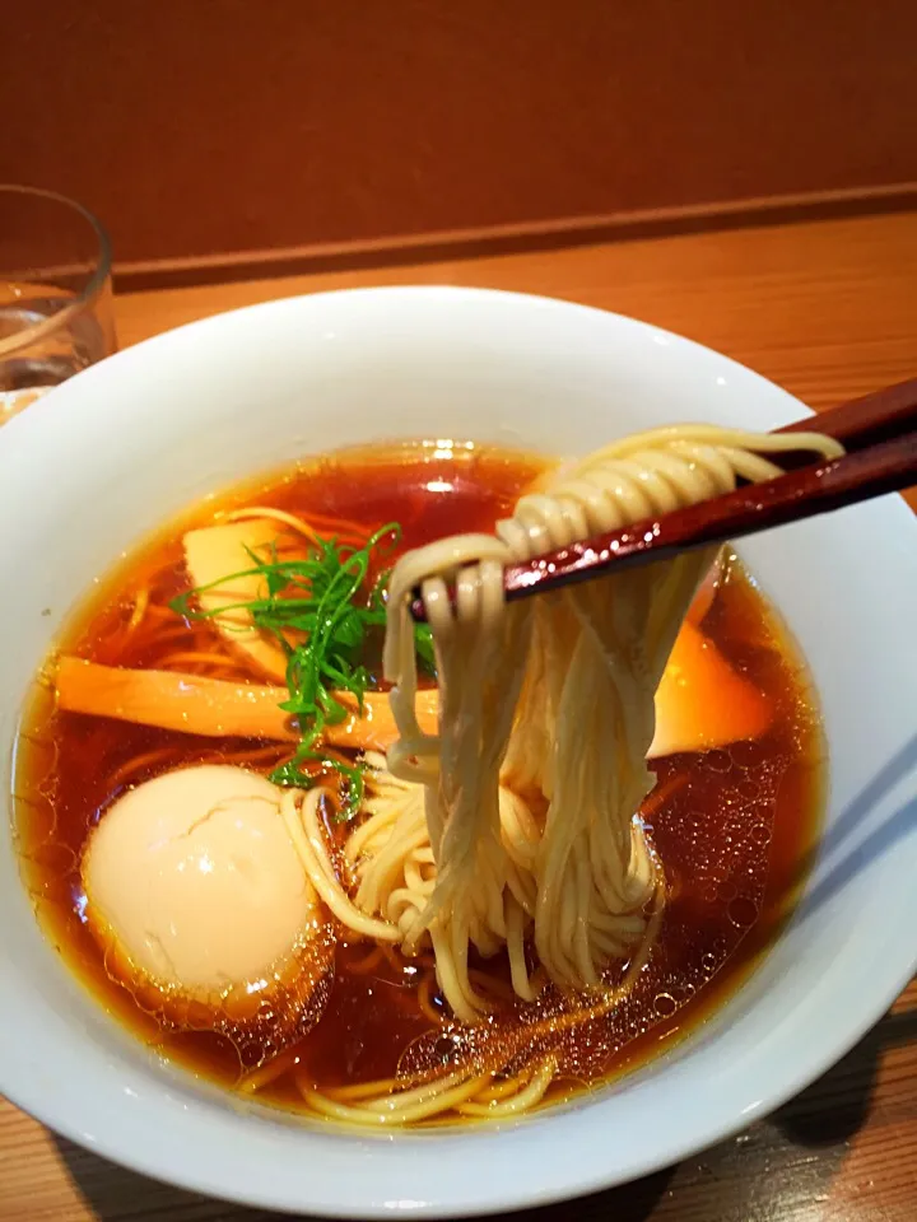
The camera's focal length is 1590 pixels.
Query: width check, the scallion garnish vs 70 millimeters: is it wider
[a] Yes [b] No
Result: [b]
Query: What's the spatial distance between the scallion garnish located at x=320, y=642 and the soft-boiled egg located at x=204, y=892?
[a] 420 millimeters [b] 222 millimeters [c] 117 millimeters [d] 62 millimeters
Result: [d]
Query: Determine the physical width of the soft-boiled egg.
[a] 47 millimeters [b] 77 millimeters
Result: [a]
